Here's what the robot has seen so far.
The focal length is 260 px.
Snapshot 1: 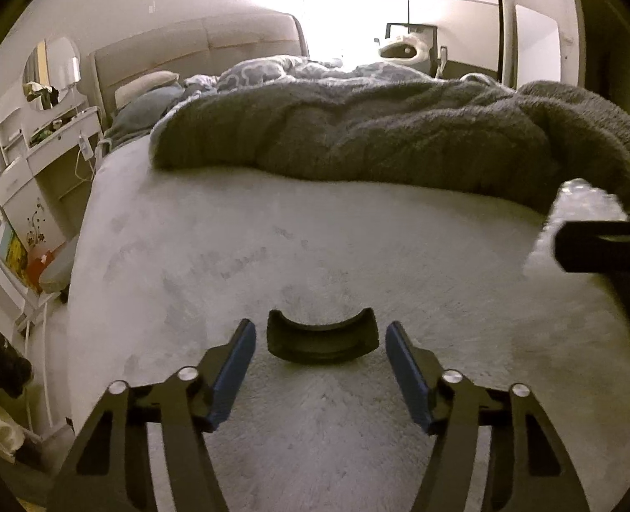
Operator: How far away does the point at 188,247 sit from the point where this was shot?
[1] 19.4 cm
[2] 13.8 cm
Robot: [1]
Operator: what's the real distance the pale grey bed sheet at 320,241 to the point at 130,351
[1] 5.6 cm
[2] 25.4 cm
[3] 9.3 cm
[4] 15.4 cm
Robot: [4]
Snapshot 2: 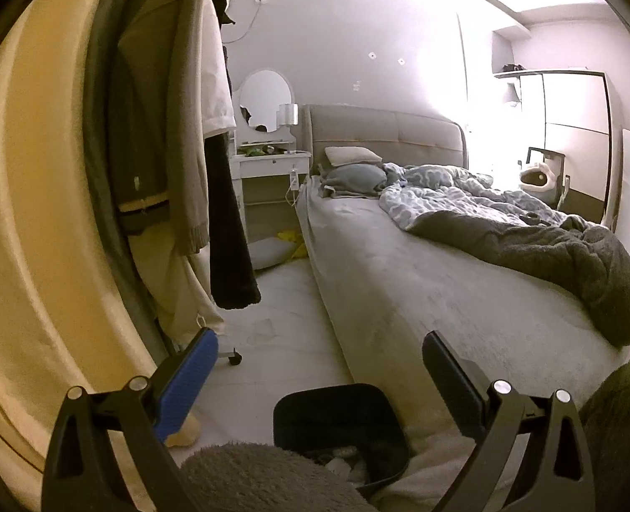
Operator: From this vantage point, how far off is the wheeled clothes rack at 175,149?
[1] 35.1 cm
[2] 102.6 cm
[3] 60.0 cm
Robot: [1]
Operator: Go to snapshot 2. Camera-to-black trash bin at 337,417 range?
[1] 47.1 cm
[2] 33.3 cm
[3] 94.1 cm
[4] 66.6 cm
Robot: [1]
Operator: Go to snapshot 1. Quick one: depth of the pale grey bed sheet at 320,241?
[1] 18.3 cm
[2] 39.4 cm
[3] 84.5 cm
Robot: [1]
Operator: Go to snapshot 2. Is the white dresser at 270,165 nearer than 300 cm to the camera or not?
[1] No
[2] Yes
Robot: [2]
